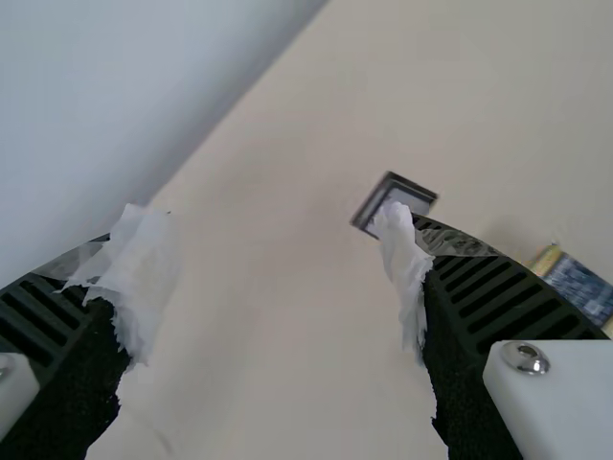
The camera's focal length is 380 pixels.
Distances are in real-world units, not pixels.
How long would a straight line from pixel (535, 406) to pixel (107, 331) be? Around 9.1 centimetres.
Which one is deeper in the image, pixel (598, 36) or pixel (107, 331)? Pixel (598, 36).
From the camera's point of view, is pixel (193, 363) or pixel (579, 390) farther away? Pixel (193, 363).
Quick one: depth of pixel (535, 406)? Around 5.9 centimetres.
